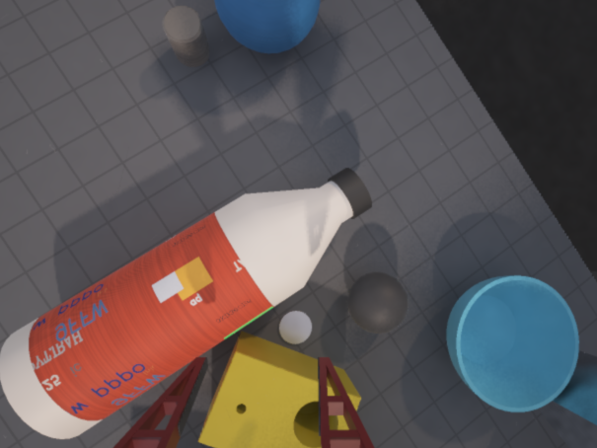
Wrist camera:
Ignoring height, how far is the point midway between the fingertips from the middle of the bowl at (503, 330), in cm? 16.2
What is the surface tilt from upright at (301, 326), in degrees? 90
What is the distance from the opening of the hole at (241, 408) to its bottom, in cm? 0.8
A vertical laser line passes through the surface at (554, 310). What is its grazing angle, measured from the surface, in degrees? 11
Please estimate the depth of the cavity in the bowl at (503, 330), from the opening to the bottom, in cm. 3.5
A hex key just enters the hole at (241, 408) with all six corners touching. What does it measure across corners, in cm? 0.6
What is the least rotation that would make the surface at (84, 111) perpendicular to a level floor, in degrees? 90
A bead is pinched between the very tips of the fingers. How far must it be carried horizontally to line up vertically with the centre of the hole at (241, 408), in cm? 4.1
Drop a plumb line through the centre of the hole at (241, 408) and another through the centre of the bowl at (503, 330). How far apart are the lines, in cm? 17.6
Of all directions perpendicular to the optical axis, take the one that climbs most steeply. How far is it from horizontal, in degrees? 6
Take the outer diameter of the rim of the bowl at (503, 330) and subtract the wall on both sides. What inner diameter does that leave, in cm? 8.0
